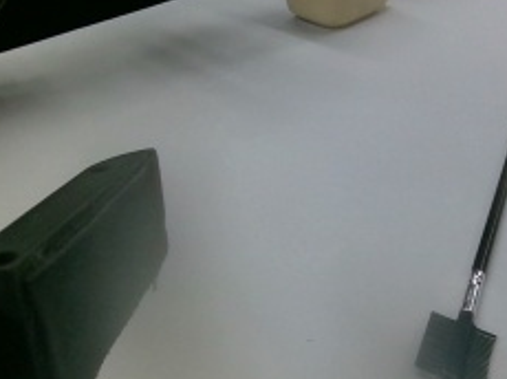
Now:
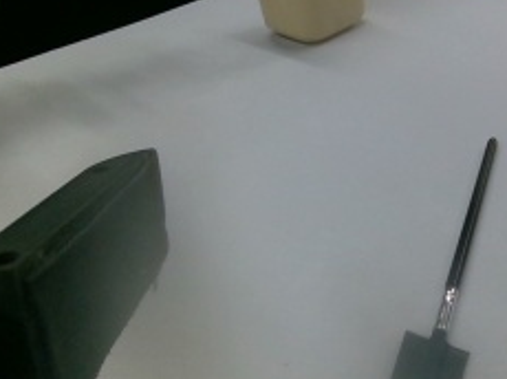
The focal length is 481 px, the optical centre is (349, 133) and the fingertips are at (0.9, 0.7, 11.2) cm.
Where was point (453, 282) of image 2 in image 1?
[479, 266]
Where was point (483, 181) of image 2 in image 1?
out of view
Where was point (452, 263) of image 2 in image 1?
[479, 248]
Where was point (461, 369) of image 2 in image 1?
[488, 351]
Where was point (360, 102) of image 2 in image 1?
[383, 87]
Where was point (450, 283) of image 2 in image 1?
[477, 267]
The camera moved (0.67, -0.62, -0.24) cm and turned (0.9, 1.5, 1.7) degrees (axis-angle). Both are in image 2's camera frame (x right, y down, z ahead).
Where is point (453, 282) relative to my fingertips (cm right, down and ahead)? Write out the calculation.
Match in image 1: (479, 266)
Lens distortion: small
Corrected for the turn = (479, 266) rotated by (-0.9, -1.5, -1.7) degrees = (470, 270)
Parallax in x = 470 - 453 = 17 px
Pixels from centre = 470 - 349 = 121 px
Depth = (focal length · move right - pixels from centre · move ahead) / parallax = (481 · 0.67 - 121 · (-0.24)) / 17 = (322.27 - (-29.04)) / 17 = 351.31 / 17 = 20.7 cm
Right of the camera = (x - centre x) · depth / focal length = (453 - 349) · 20.7 / 481 = 4.5 cm
Down from the camera = (y - centre y) · depth / focal length = (282 - 133) · 20.7 / 481 = 6.4 cm
Offset = (right, down, depth) - fingertips = (4.5, 6.4, 20.7) - (0.9, 0.7, 11.2) = (3.6, 5.7, 9.5) cm
Between the fingers? no
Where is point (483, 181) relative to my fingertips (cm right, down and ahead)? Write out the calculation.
Match in image 1: out of view, so can't triangulate
Estimated depth ≈ 25.8 cm
Right of the camera = (x - centre x) · depth / focal length = (483 - 349) · 25.8 / 481 = 7.2 cm
Down from the camera = (y - centre y) · depth / focal length = (181 - 133) · 25.8 / 481 = 2.6 cm
Offset = (right, down, depth) - fingertips = (7.2, 2.6, 25.8) - (0.9, 0.7, 11.2) = (6.3, 1.9, 14.6) cm
Between the fingers? no
